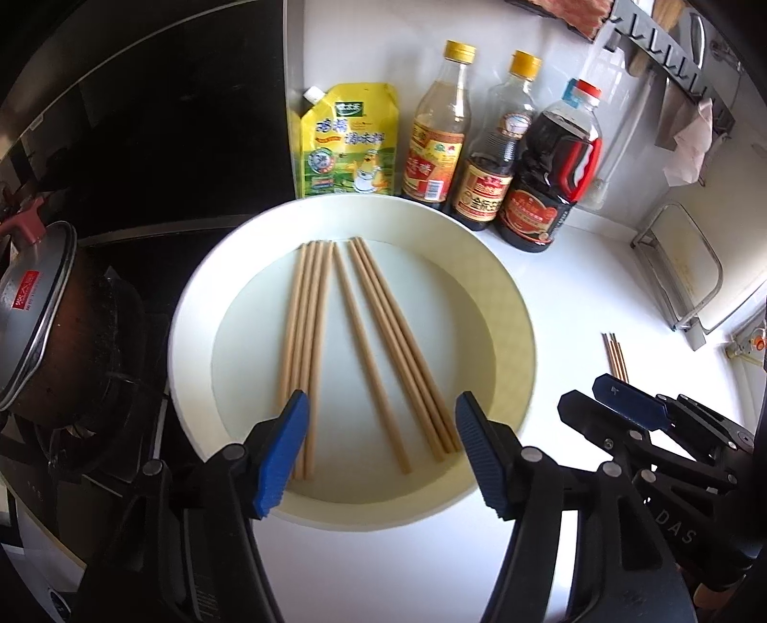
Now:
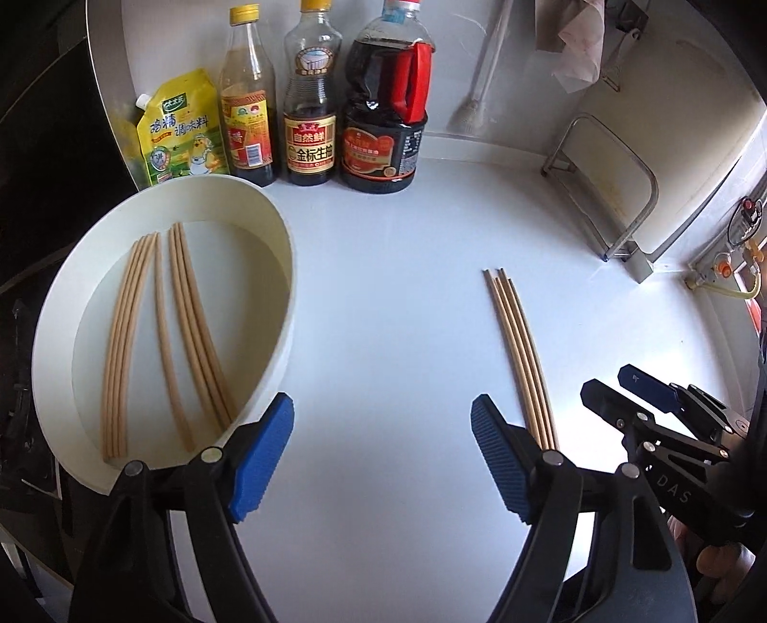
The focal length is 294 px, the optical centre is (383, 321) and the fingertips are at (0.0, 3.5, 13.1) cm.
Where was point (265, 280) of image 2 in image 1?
[467, 318]
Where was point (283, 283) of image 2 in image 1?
[483, 323]
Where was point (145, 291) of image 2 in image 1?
[330, 300]
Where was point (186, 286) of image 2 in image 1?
[386, 304]
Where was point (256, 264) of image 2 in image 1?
[455, 300]
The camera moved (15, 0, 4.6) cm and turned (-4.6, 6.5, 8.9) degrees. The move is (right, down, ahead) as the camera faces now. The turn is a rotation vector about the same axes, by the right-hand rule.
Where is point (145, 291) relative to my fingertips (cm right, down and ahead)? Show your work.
Match in image 1: (330, 300)
Lens distortion: too large to triangulate
Depth ≈ 21.9 cm
Right of the camera ≈ -23.4 cm
Down from the camera ≈ -3.0 cm
From the fingertips = (right, down, depth) - fingertips = (-23.4, -3.0, 21.9) - (0.0, 3.5, 13.1) = (-23.4, -6.5, 8.8) cm
Between the fingers? no
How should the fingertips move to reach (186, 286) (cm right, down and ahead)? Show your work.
Match in image 1: (386, 304)
Lens distortion: too large to triangulate
Depth ≈ 22.4 cm
Right of the camera ≈ -18.0 cm
Down from the camera ≈ -3.2 cm
From the fingertips = (right, down, depth) - fingertips = (-18.0, -3.2, 22.4) - (0.0, 3.5, 13.1) = (-18.0, -6.7, 9.3) cm
Between the fingers? no
